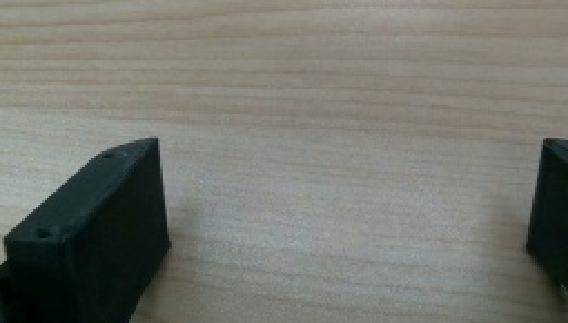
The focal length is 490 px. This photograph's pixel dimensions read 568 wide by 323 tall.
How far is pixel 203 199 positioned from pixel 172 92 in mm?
30

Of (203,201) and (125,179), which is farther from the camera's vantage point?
(203,201)

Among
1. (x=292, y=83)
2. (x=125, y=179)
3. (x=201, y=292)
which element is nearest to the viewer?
(x=125, y=179)

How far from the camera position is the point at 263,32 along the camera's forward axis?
129 millimetres

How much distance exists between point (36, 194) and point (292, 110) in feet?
0.201

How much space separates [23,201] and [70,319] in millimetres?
57

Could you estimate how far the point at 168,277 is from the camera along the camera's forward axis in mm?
102

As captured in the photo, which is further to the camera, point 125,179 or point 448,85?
point 448,85

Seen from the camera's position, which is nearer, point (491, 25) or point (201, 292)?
point (201, 292)

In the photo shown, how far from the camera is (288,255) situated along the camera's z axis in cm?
10.2

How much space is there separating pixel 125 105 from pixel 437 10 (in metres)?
0.086

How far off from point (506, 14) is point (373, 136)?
5.4 cm

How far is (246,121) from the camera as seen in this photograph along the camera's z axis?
117 mm

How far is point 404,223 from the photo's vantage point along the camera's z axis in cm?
10.4

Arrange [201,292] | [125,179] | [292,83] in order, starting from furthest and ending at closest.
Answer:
[292,83]
[201,292]
[125,179]

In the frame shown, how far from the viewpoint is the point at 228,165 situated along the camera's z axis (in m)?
0.112

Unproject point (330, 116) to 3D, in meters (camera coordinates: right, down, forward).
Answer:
(0.011, -0.011, 0.116)

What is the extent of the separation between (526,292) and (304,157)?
5.4 centimetres

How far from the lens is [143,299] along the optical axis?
0.329 ft

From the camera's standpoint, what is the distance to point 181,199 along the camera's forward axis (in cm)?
10.9

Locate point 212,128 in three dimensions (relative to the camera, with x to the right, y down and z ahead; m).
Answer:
(-0.017, -0.008, 0.117)

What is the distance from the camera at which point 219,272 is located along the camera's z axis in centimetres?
10.2

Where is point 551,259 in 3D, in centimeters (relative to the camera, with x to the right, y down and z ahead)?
(5.0, 1.8, 8.9)
